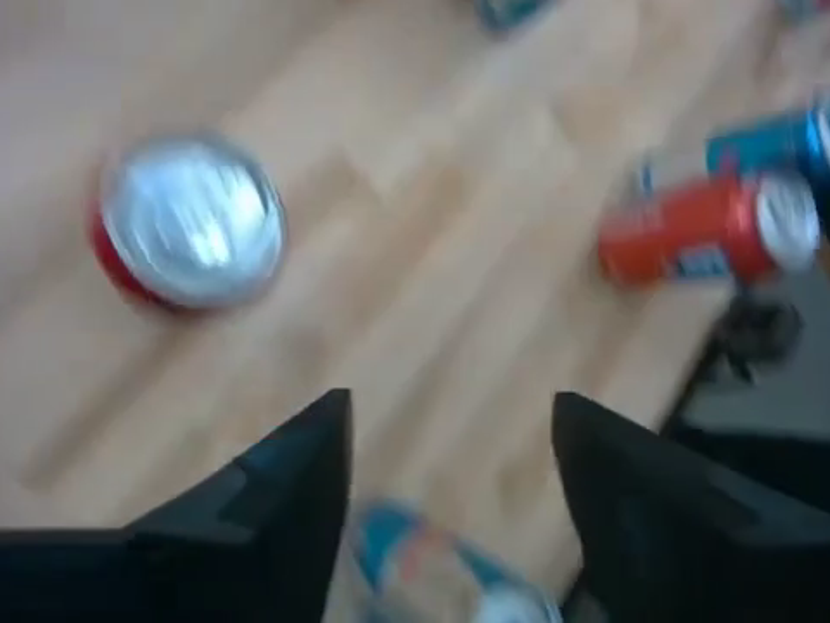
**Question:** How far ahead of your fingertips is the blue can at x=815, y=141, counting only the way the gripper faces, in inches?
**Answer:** 9.2 in.

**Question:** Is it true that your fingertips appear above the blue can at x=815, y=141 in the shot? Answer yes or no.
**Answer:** No.

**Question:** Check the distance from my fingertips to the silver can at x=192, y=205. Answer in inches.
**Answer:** 4.6 in.

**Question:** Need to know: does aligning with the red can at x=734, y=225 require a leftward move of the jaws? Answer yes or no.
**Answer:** No.

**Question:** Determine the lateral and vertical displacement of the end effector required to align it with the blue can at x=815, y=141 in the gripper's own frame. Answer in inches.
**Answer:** 8.8 in to the right, 1.6 in up.

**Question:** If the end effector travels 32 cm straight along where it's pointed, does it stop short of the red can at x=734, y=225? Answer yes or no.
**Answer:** No.

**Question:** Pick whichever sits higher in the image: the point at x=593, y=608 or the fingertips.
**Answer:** The fingertips.

